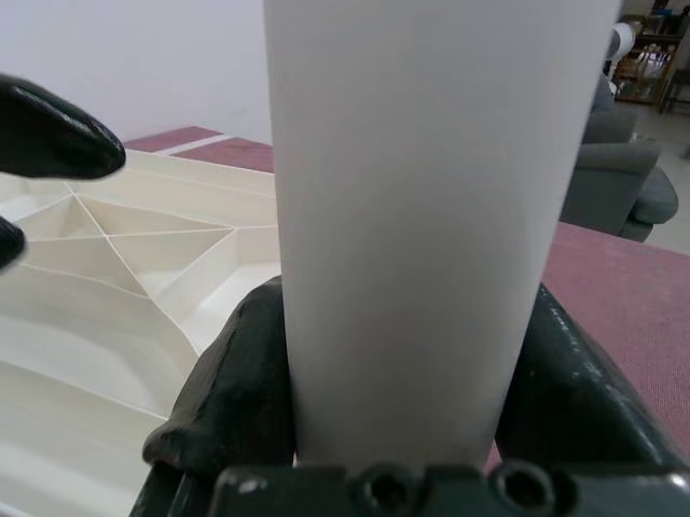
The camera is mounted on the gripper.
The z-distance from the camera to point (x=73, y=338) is 233 mm.
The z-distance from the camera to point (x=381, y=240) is 53 mm.
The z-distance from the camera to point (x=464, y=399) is 60 mm.
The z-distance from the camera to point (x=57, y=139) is 135 mm.
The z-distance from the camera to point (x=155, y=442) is 58 mm.
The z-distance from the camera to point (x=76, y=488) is 172 mm.
